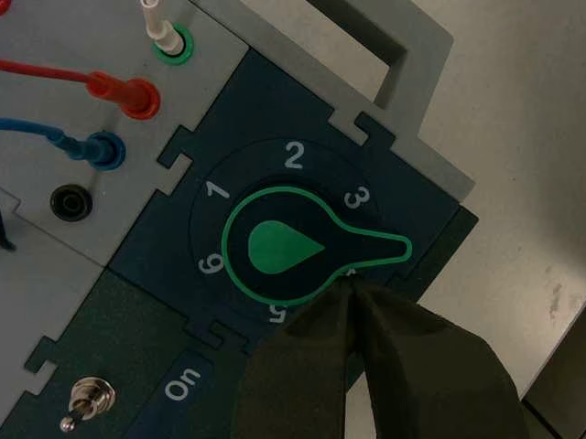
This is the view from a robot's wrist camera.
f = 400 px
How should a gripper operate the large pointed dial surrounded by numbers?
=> Grip its sides and twist it
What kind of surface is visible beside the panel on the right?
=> A plain, pale, slightly marked surface
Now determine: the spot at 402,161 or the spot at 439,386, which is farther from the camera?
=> The spot at 402,161
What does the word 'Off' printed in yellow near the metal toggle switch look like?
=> It actually says 'On', in white
